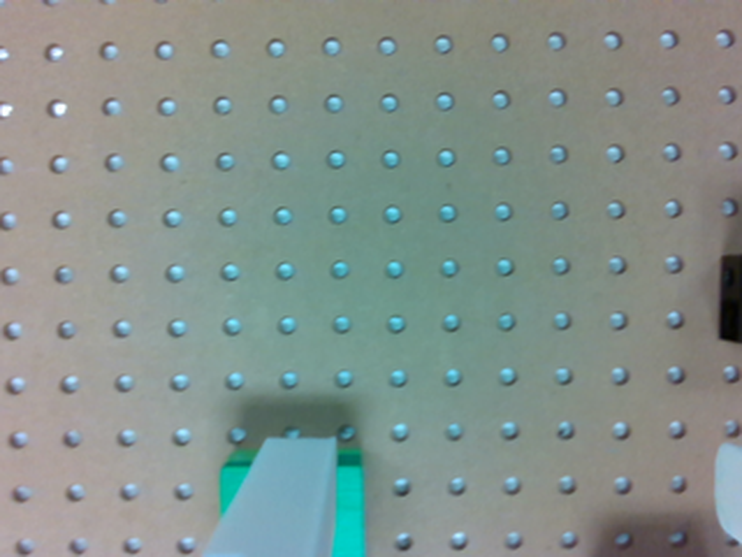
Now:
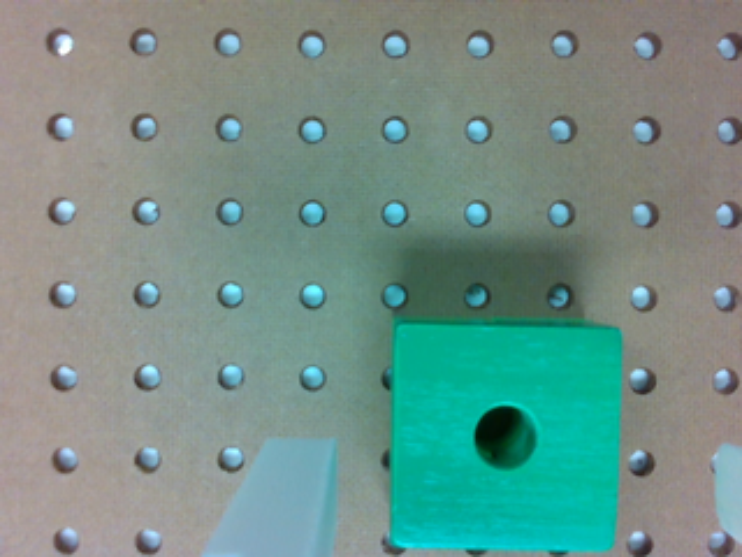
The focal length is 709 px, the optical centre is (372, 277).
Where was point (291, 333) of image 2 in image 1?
[167, 463]
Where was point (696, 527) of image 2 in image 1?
out of view
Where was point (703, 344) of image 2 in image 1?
[440, 462]
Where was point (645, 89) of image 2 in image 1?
[396, 296]
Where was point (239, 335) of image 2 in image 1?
[134, 465]
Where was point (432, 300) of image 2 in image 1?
[260, 438]
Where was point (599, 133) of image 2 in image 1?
[367, 325]
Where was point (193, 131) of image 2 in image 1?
[100, 332]
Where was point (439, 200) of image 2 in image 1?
[263, 372]
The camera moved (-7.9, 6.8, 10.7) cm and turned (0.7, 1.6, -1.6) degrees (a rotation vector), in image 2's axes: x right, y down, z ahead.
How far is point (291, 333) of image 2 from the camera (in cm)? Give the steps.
Same point in image 1: (167, 463)
Lens distortion: small
Corrected for the turn = (167, 463) rotated by (-0.7, -1.6, 1.6) degrees = (139, 468)
Parallax in x = 139 - 291 = -152 px
Pixels from centre = 139 - 372 = -233 px
Depth = (focal length · move right - pixels from centre · move ahead) / parallax = (709 · (-7.9) - (-233) · 10.7) / (-152) = (-5601.1 - (-2493.1)) / (-152) = -3108 / (-152) = 20.4 cm
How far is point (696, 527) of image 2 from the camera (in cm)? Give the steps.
Same point in image 1: out of view, so can't triangulate
Depth ≈ 21.4 cm
